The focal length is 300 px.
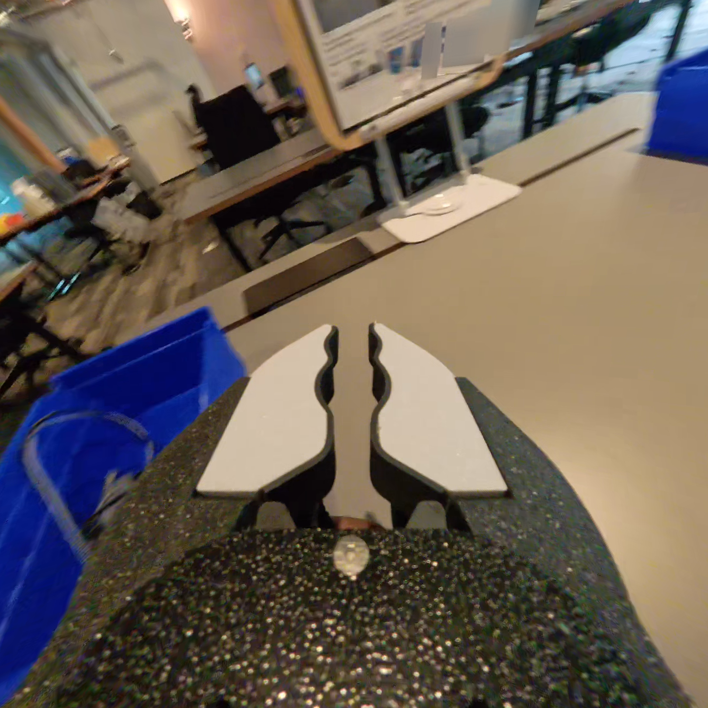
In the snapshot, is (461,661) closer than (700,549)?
Yes

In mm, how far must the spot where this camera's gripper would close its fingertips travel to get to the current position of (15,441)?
385

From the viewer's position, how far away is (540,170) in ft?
1.806

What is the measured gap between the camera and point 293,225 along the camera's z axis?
8.087 ft

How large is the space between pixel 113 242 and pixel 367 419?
4935 mm

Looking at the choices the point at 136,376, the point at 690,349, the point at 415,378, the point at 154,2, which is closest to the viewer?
the point at 415,378

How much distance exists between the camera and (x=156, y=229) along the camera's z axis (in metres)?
4.382

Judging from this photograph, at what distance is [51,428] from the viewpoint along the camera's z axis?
33.1 cm

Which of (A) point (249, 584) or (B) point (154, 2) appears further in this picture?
(B) point (154, 2)

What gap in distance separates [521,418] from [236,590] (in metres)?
0.280

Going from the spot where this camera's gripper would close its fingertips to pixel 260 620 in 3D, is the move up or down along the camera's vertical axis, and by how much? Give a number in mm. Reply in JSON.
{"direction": "down", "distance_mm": 48}

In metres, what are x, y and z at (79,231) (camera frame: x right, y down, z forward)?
(-3.220, -1.432, 3.479)

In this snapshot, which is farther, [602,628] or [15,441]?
[15,441]

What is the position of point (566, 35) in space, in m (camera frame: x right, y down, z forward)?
(1.127, -1.691, 1.578)

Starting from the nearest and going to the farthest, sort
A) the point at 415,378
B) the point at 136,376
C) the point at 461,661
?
the point at 461,661 → the point at 415,378 → the point at 136,376

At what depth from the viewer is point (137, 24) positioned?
4929 mm

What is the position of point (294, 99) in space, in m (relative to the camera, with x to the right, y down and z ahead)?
(-0.649, -2.795, 3.256)

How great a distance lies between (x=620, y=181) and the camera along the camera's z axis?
0.454 meters

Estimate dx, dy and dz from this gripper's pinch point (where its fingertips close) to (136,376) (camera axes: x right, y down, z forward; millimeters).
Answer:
(-287, 40, 248)

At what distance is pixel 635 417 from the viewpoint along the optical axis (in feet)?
0.792

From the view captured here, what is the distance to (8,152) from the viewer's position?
4.597 meters

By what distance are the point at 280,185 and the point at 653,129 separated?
64.13 inches

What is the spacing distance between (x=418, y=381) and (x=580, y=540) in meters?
0.052

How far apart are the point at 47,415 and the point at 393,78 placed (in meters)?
0.654

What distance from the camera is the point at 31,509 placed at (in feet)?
0.923

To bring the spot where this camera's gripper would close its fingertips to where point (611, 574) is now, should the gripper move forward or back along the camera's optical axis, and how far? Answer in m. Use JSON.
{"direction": "back", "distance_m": 0.092}

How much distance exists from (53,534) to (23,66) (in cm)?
785.6
